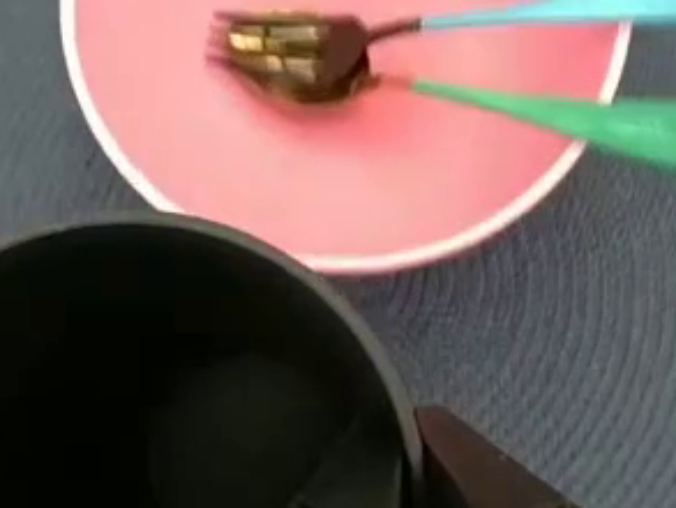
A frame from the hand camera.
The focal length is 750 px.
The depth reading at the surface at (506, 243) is 10.2 inches.
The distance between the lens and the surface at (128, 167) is 7.6 inches.
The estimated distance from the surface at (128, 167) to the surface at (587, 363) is 6.3 inches.
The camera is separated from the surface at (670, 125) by 6.8 inches.
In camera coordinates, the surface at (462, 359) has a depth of 9.9 inches.
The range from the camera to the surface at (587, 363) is 9.8 inches.
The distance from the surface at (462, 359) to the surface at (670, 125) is 4.3 inches.
